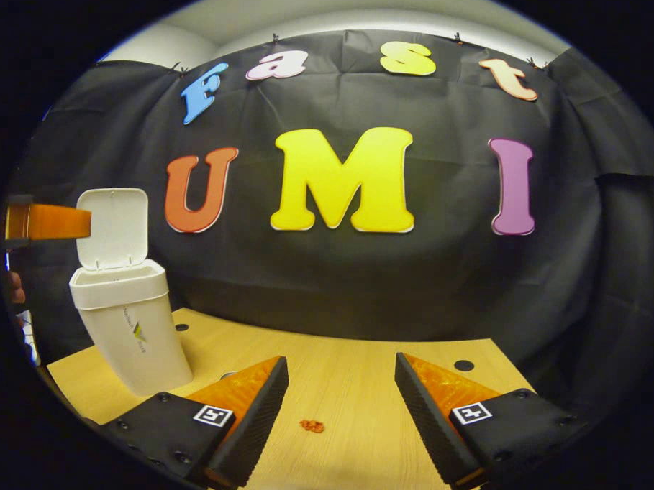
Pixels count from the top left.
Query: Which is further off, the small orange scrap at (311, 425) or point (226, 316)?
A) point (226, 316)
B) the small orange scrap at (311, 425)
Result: A
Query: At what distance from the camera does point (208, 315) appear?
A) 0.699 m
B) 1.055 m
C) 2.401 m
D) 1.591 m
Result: A
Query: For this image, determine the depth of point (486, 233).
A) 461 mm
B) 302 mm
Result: A
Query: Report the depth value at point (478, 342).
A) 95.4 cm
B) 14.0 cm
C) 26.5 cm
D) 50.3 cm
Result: D
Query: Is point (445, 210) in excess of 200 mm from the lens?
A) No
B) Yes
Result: B
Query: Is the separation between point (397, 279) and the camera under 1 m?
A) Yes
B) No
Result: A
